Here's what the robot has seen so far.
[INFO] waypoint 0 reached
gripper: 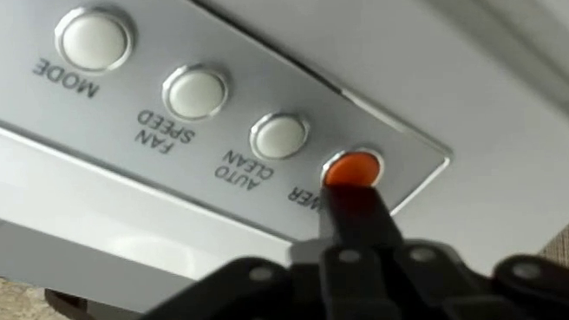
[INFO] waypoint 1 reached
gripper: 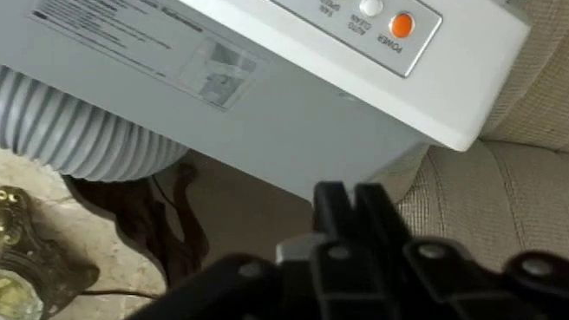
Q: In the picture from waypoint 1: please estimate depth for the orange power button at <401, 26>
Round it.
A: Roughly 17 in.
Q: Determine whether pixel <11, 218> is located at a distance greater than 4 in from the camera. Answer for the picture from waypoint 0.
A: yes
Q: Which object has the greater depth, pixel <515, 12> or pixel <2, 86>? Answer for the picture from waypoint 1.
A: Farther: pixel <2, 86>
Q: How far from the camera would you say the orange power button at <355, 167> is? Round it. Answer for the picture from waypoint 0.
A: Estimated at 7 in.
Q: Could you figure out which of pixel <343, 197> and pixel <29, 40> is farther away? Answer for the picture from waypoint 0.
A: The farther one is pixel <343, 197>.
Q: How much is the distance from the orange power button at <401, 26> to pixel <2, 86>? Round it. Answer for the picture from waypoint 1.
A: About 15 in, straight-line.
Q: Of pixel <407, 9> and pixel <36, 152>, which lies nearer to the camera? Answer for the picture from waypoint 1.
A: Pixel <407, 9> is nearer.
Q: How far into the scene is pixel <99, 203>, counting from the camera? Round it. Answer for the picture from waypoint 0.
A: Roughly 6 in.
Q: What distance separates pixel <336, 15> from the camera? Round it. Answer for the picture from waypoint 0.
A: It's 5 in away.
